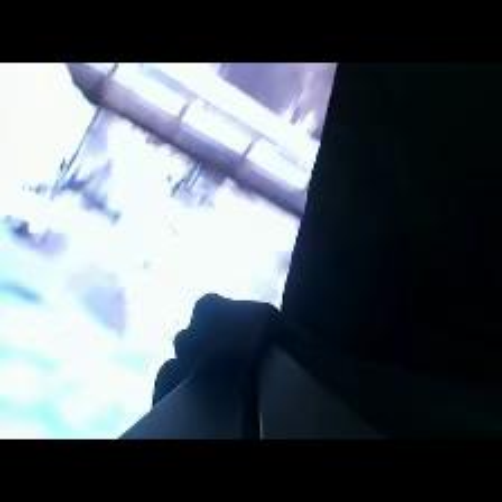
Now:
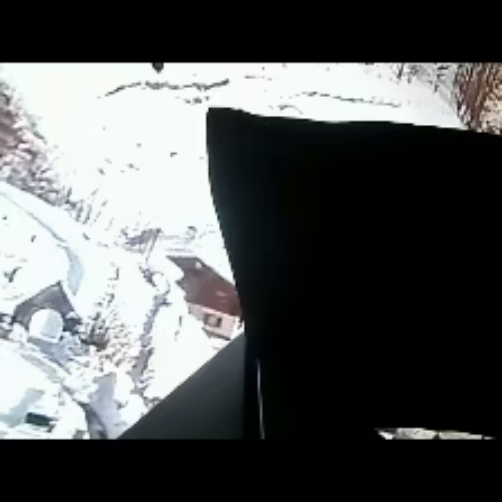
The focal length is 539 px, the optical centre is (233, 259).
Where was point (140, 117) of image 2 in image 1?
out of view
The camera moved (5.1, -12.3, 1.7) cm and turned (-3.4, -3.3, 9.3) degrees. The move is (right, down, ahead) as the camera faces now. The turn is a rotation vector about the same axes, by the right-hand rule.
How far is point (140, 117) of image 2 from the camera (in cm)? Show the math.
Match in image 1: out of view, so can't triangulate
Depth ≈ 26.9 cm
